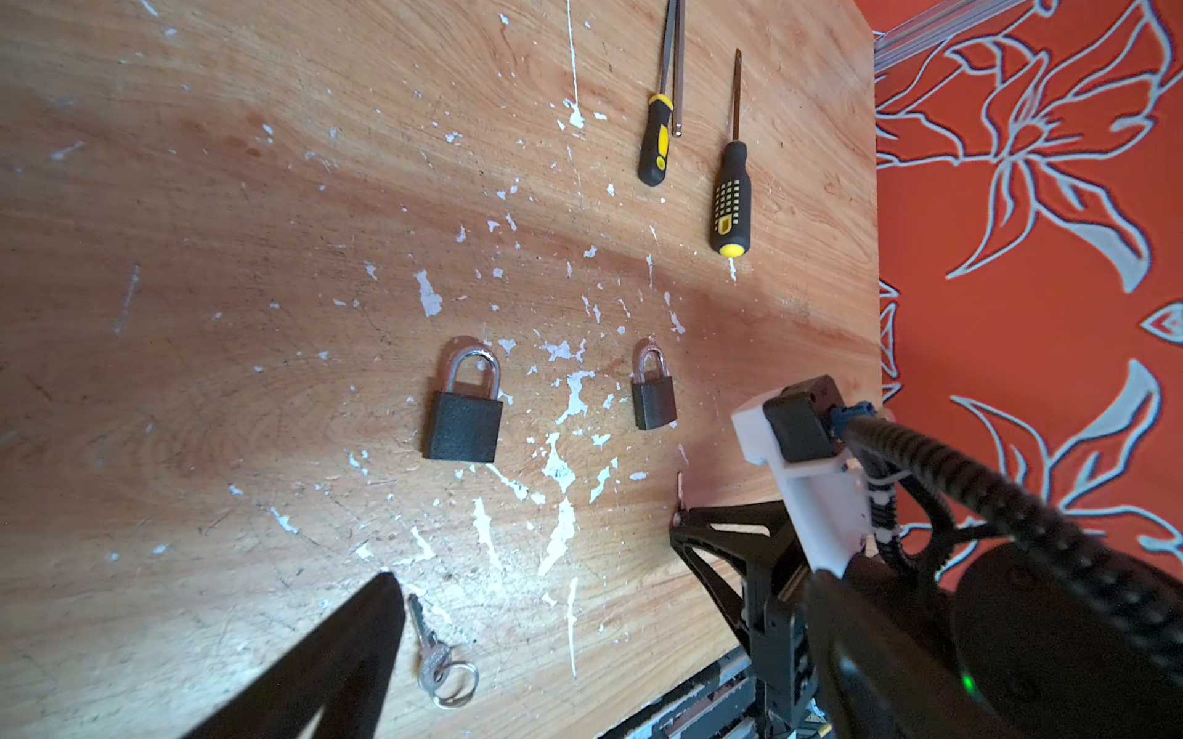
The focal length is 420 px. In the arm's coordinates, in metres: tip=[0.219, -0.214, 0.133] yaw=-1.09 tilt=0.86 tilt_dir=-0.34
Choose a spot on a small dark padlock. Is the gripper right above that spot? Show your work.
Small dark padlock: at (462, 419)
Where the gripper would land: (419, 493)
Gap right in the image ~ 0.014 m
Gap up in the image ~ 0.031 m
Image right, in the arm's axes = (cos(yaw), sin(yaw)) = (cos(-1.09), sin(-1.09)) = (0.462, -0.887)
Image up, in the arm's axes = (-sin(yaw), cos(yaw)) = (0.887, 0.462)
Move = gap right * image right + gap up * image up = 0.014 * (0.462, -0.887) + 0.031 * (0.887, 0.462) = (0.034, 0.002) m
Target = tip + move = (0.219, -0.214) + (0.034, 0.002) = (0.253, -0.212) m
Distance to move = sqrt(0.034**2 + 0.002**2) = 0.034 m
Lined up (within 0.02 m)? 0.034 >= 0.02, so no
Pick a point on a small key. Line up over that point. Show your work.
Small key: at (433, 650)
Where the gripper would land: (419, 493)
Gap right in the image ~ 0.007 m
Gap up in the image ~ -0.066 m
Image right, in the arm's axes = (cos(yaw), sin(yaw)) = (cos(-1.09), sin(-1.09)) = (0.462, -0.887)
Image up, in the arm's axes = (-sin(yaw), cos(yaw)) = (0.887, 0.462)
Move = gap right * image right + gap up * image up = 0.007 * (0.462, -0.887) + (-0.066) * (0.887, 0.462) = (-0.055, -0.037) m
Target = tip + move = (0.219, -0.214) + (-0.055, -0.037) = (0.164, -0.251) m
Distance to move = sqrt((-0.055)**2 + (-0.037)**2) = 0.066 m
Lined up already (within 0.02 m)? 0.066 >= 0.02, so no
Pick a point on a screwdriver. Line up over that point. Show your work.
Screwdriver: at (733, 183)
Where the gripper would land: (419, 493)
Gap right in the image ~ 0.224 m
Gap up in the image ~ 0.196 m
Image right, in the arm's axes = (cos(yaw), sin(yaw)) = (cos(-1.09), sin(-1.09)) = (0.462, -0.887)
Image up, in the arm's axes = (-sin(yaw), cos(yaw)) = (0.887, 0.462)
Move = gap right * image right + gap up * image up = 0.224 * (0.462, -0.887) + 0.196 * (0.887, 0.462) = (0.277, -0.108) m
Target = tip + move = (0.219, -0.214) + (0.277, -0.108) = (0.496, -0.322) m
Distance to move = sqrt(0.277**2 + (-0.108)**2) = 0.297 m
Lined up already (within 0.02 m)? 0.297 >= 0.02, so no
